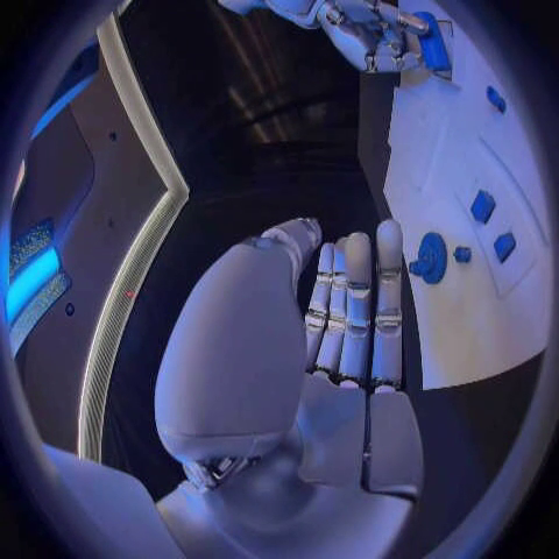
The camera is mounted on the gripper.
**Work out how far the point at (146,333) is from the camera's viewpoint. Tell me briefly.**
82.0 cm or so.

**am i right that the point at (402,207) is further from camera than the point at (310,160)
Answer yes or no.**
No.

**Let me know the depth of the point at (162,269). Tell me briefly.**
103.0 cm, roughly.

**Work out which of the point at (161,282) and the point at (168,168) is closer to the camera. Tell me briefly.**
Should be the point at (161,282).

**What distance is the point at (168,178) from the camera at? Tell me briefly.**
Somewhere near 128.6 cm.

